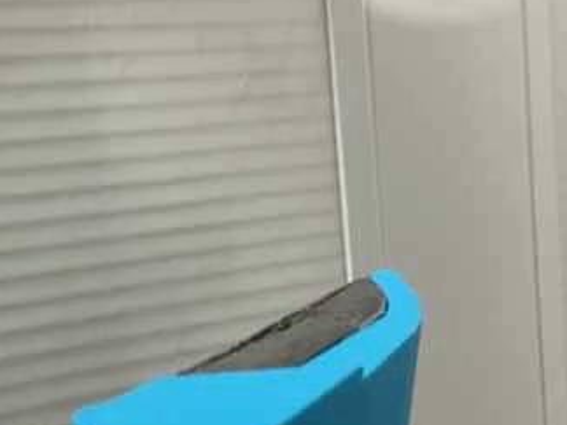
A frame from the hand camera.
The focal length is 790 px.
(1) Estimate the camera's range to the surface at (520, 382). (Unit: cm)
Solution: ~20.6 centimeters.
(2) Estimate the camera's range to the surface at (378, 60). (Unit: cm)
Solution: ~18.6 centimeters.
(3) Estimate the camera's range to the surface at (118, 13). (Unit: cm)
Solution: ~16.8 centimeters.
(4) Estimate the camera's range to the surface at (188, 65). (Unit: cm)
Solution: ~17.3 centimeters.
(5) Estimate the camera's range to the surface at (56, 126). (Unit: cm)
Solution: ~16.6 centimeters.
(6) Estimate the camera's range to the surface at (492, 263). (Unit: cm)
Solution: ~19.9 centimeters.
